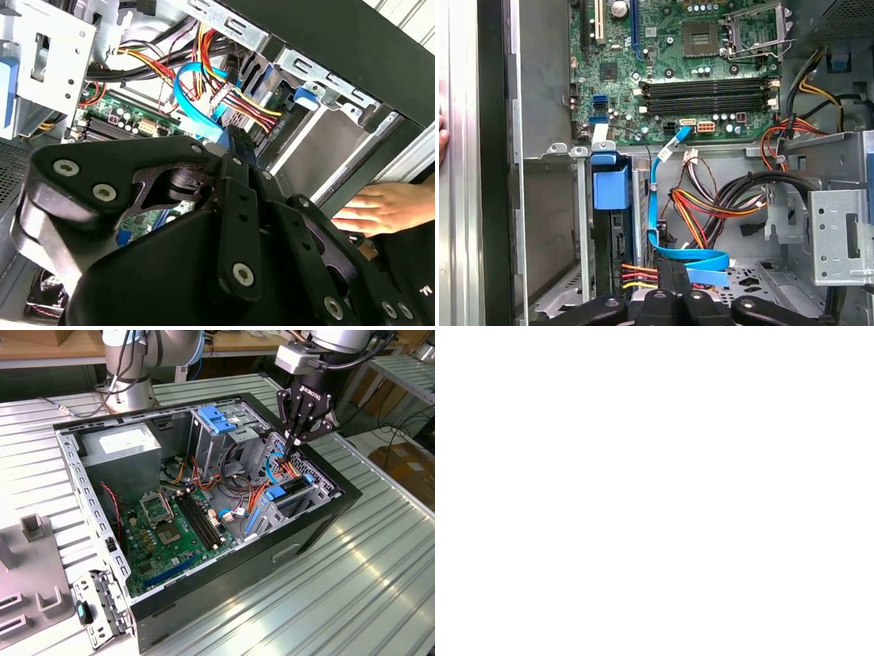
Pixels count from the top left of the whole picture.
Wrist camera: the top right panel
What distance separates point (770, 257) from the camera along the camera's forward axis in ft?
1.132

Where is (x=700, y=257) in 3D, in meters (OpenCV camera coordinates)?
(0.034, 0.074, 0.227)

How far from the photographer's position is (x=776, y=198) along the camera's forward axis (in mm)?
290

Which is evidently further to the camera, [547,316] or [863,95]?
[863,95]

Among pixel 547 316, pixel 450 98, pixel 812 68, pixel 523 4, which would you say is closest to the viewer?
pixel 547 316

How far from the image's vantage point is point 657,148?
350 millimetres

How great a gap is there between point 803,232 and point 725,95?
16.6 cm

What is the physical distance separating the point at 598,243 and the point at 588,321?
0.379 ft

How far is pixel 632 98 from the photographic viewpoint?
0.347 m

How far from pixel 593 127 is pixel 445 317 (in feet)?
1.072

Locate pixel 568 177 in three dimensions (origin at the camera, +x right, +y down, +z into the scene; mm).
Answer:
(-106, 17, 352)

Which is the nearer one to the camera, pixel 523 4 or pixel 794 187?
pixel 523 4

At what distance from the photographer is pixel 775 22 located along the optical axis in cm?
33.2

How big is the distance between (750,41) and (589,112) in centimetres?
20.4

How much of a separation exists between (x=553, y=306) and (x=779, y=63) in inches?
13.29

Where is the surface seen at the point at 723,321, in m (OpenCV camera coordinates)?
(0.021, 0.050, 0.090)

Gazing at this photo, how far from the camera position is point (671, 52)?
0.344 metres

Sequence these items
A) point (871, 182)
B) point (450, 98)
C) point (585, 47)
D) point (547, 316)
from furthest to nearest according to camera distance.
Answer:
point (450, 98)
point (585, 47)
point (547, 316)
point (871, 182)

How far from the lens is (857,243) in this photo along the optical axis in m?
0.185

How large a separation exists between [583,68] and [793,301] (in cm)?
32.7

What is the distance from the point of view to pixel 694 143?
0.347m

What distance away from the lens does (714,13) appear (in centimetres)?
33.9

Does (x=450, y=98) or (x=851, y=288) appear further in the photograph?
(x=450, y=98)
